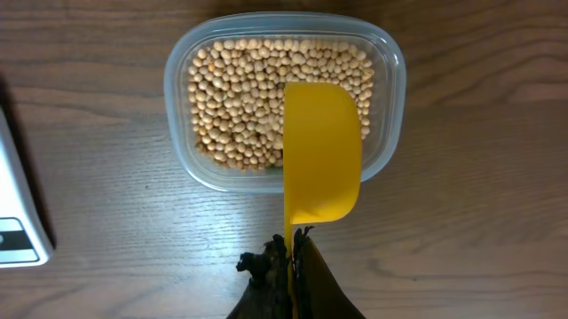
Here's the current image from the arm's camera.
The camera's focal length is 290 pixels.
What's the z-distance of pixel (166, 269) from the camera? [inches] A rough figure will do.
Roughly 12 in from the viewpoint.
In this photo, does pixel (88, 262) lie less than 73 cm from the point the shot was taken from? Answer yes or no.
Yes
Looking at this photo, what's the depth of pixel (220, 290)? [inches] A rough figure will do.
Around 13 in.
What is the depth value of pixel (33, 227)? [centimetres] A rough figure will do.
26 cm or so.
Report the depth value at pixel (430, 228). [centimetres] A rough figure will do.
Maybe 34 cm.
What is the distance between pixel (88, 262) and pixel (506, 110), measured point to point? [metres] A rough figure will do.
It comes to 0.46 m.
